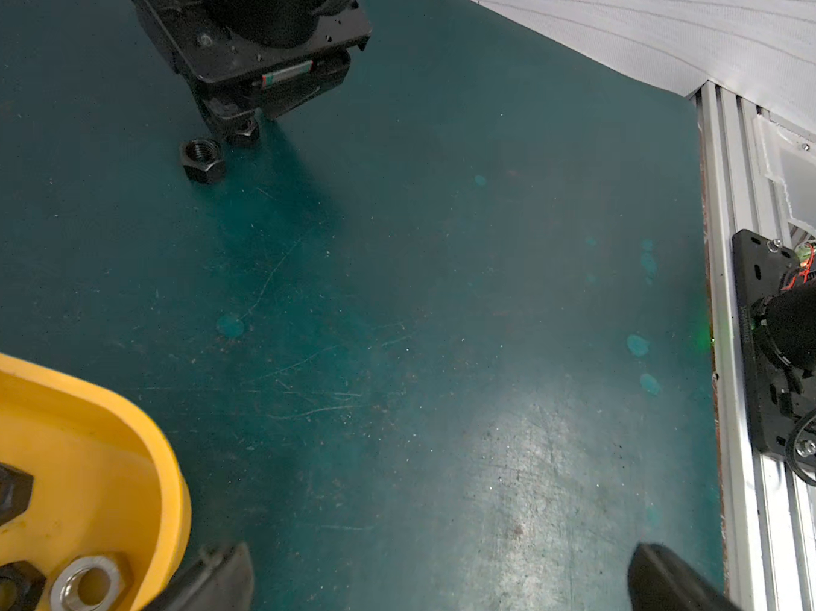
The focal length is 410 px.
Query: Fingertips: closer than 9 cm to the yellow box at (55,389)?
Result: Nope.
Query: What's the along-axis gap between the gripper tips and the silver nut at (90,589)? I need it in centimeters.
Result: About 4.6 cm.
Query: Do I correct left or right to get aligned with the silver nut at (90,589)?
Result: Confirmed: left.
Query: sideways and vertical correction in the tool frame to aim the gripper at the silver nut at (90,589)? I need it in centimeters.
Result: Shift 14.9 cm left and 8.0 cm down.
